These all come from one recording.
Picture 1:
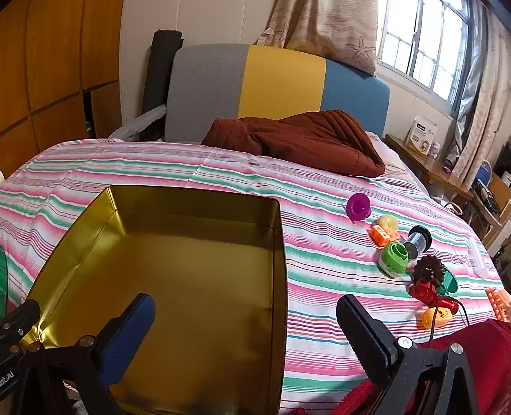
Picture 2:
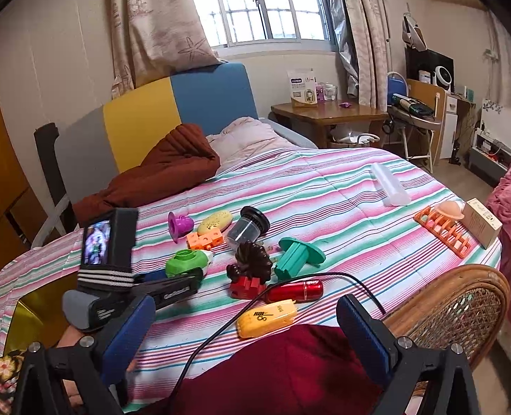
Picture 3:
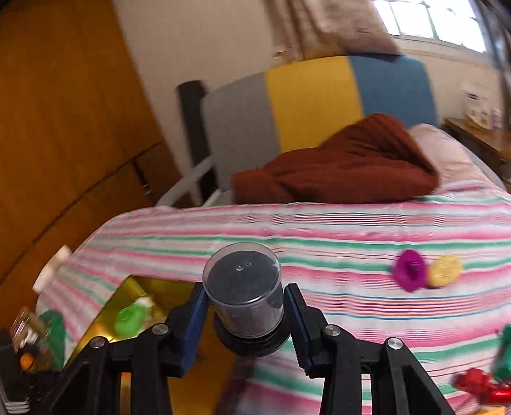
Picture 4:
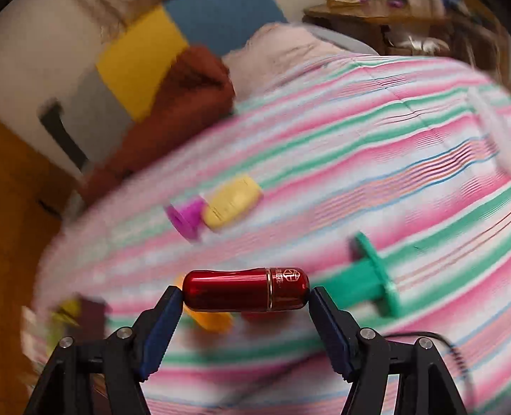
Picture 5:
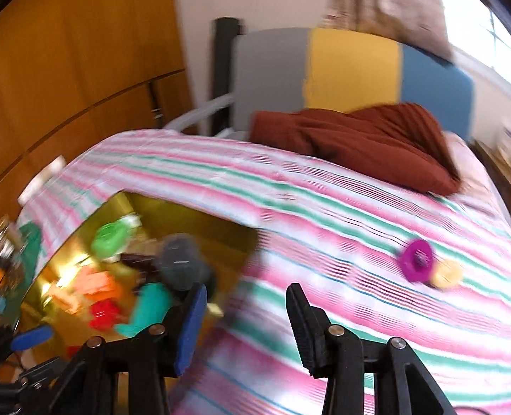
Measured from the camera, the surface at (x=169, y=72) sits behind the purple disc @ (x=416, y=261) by 35.3in.
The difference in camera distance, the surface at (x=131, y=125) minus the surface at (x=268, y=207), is 26.5in.
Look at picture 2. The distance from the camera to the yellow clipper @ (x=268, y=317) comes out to 8.5in.
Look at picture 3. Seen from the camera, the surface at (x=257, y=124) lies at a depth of 37.0in.
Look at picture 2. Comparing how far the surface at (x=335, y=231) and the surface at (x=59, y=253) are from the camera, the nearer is the surface at (x=335, y=231).
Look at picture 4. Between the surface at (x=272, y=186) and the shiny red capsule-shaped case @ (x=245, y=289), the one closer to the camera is the shiny red capsule-shaped case @ (x=245, y=289).
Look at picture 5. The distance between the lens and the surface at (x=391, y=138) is 15.1in.
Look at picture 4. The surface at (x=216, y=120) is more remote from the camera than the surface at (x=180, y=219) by 3.4in.
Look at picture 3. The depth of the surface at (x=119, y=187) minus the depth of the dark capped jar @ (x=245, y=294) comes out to 38.2in.
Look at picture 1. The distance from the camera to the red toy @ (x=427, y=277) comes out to 9.8in.
